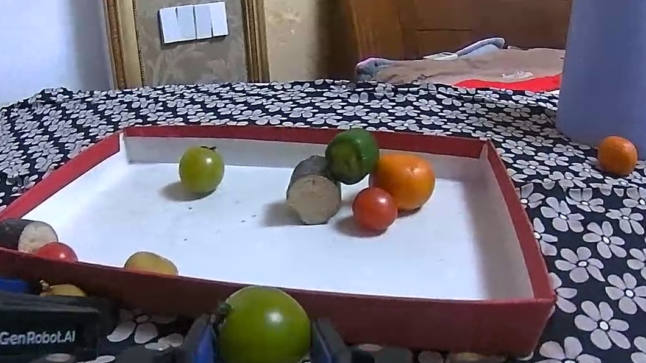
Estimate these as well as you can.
- As a diptych made by cutting this image in two, which panel omits the lilac jug at (618, 88), right or left?
- Left.
- Suppose the green tomato at (266, 332) is pushed on its right side, camera view. Does it slide toward the orange fruit at (404, 175)?
- No.
- Suppose the lilac jug at (618, 88) and the small red tomato at (374, 208) switched positions. On which side of the lilac jug at (618, 88) would the small red tomato at (374, 208) then be, left or right?
- Right.
- If the green tomato at (266, 332) and the orange fruit at (404, 175) were lined up directly in front of the lens without changing how far each is from it, which would stay fully visible, the orange fruit at (404, 175) or the green tomato at (266, 332)?
- The green tomato.
- If the gripper always grabs whichever remaining object is closest to the camera, would it grab the green tomato at (266, 332) earlier than the small red tomato at (374, 208)?
- Yes.
- If your eyes travel up the frame, which of the lilac jug at (618, 88) or the green tomato at (266, 332) is the final one they meet?
- The lilac jug.
